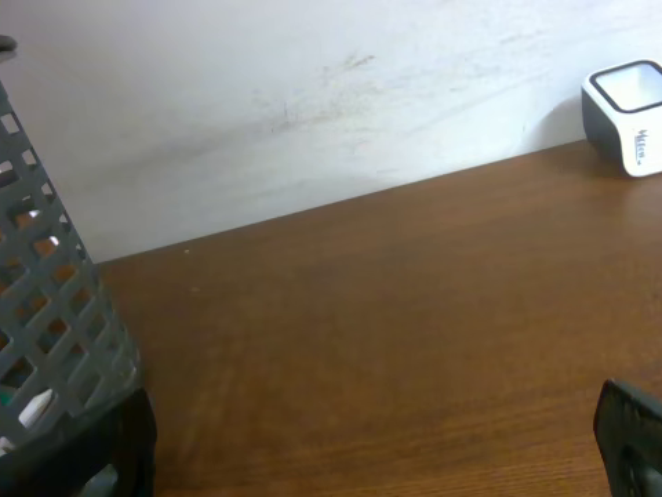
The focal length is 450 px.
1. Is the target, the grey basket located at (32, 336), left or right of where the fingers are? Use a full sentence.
In the photo, the grey basket is found to the left of the gripper.
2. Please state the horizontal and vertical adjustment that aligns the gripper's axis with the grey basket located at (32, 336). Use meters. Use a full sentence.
Aligning the claw with the grey basket located at (32, 336) in the tool frame takes 0.197 metres to the left and 0.084 metres down.
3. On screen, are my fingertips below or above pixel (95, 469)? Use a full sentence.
The fingertips appear above pixel (95, 469) in the frame.
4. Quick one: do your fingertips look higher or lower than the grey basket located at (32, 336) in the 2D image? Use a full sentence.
The fingertips are lower in the 2D image.
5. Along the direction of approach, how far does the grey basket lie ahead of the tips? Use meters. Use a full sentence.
The approach-axis offset between the TCP and the grey basket is 0.134 metres.
